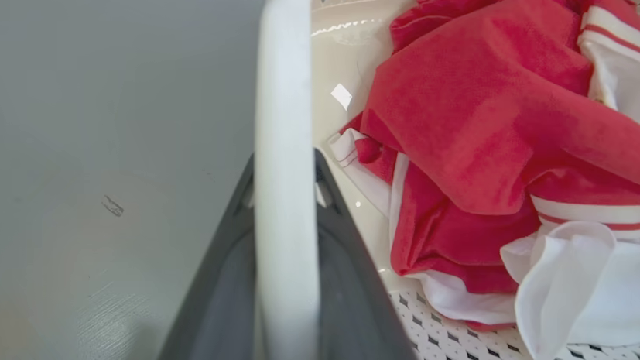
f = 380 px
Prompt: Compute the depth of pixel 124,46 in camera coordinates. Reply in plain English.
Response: That's 307mm.

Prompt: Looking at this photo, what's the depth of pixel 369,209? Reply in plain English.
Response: About 210mm.

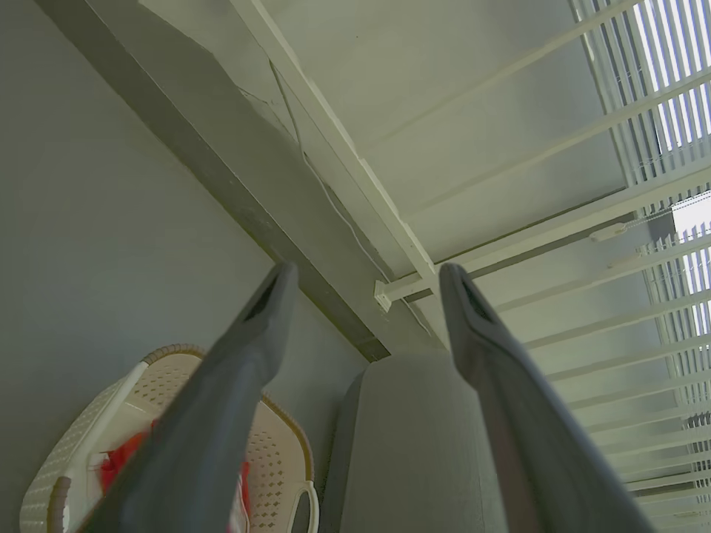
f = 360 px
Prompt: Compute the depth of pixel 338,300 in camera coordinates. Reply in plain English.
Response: That's 866mm.

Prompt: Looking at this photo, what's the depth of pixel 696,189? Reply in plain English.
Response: About 800mm.

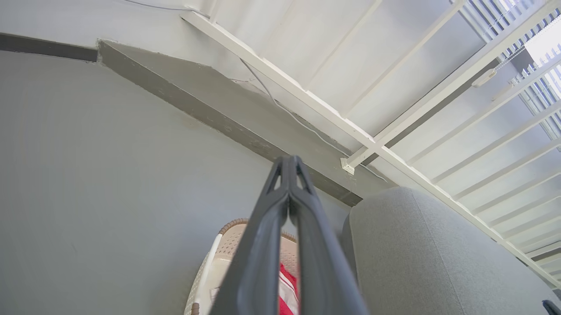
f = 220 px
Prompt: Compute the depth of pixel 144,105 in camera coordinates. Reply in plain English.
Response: That's 645mm.

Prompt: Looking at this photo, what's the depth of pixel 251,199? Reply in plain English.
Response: About 656mm.

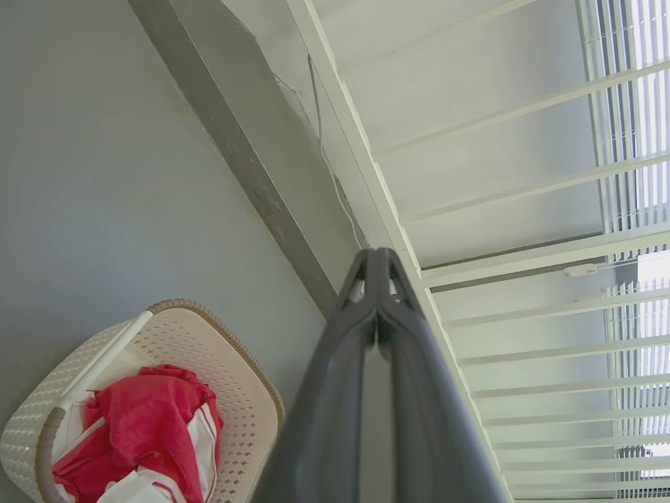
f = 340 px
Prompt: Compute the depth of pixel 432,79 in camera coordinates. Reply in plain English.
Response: That's 858mm.

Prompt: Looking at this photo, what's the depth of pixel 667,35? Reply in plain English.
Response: About 581mm.

